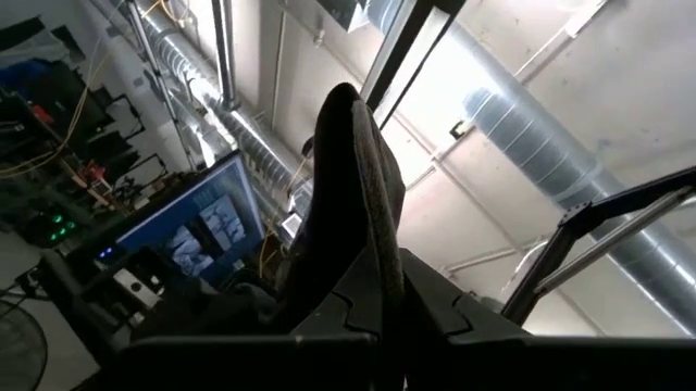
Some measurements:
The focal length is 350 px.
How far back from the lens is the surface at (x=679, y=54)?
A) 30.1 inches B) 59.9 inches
B
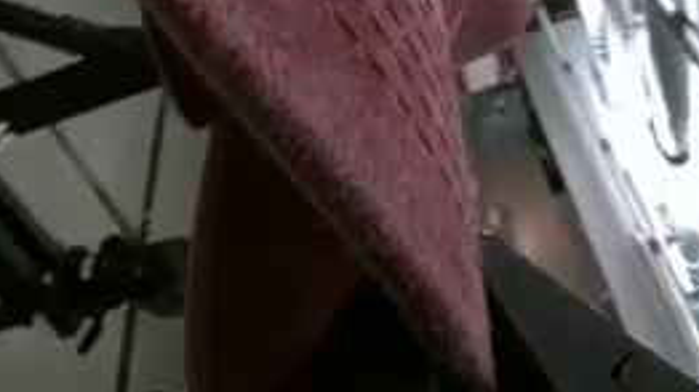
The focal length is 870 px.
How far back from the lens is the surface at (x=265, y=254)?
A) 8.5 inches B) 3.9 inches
B
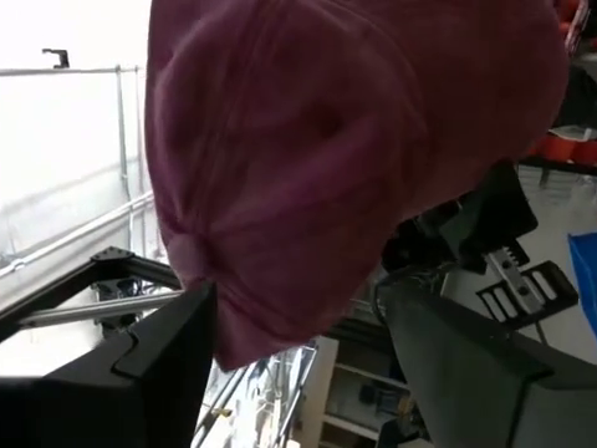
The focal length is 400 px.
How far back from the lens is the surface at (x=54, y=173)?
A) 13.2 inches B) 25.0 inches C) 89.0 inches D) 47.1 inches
C
